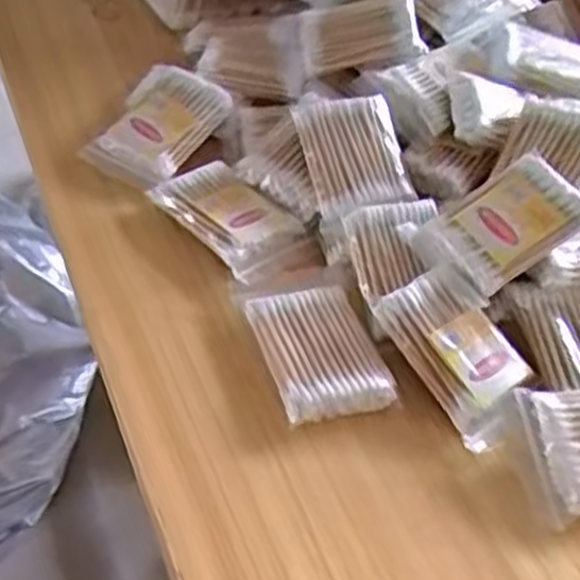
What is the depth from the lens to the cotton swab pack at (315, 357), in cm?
42.5
